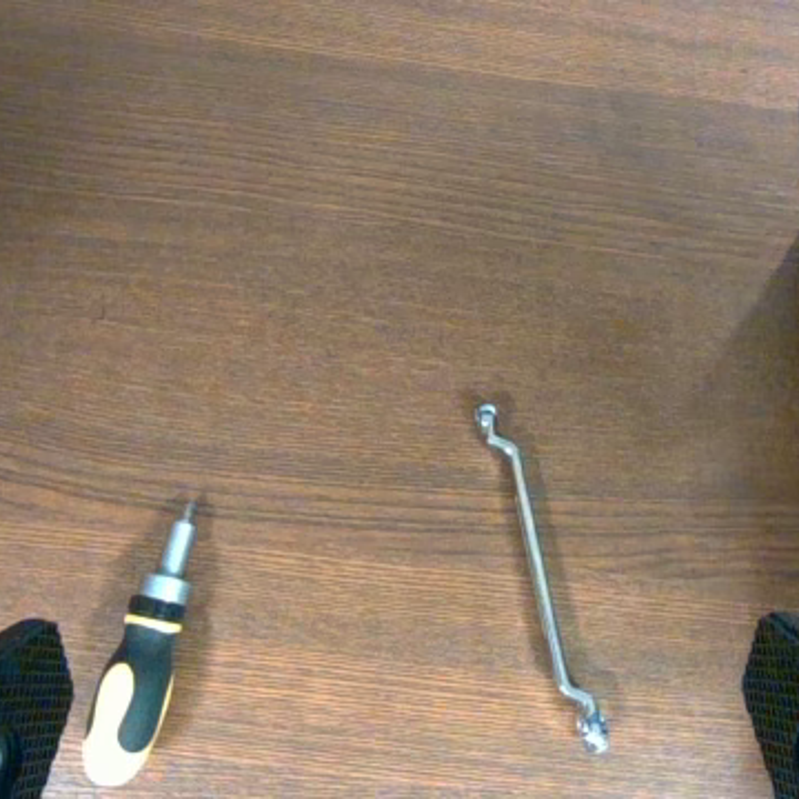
the screwdriver at pixel (x=136, y=680) forward separation from the gripper tips along the approach axis - 145 millimetres.
offset from gripper axis to the screwdriver at pixel (x=136, y=680) - 114 millimetres left, then 162 millimetres down.
the thin silver wrench left-right relation to gripper - Right.
up/down move to align with the thin silver wrench (tool frame) - 194 millimetres down.
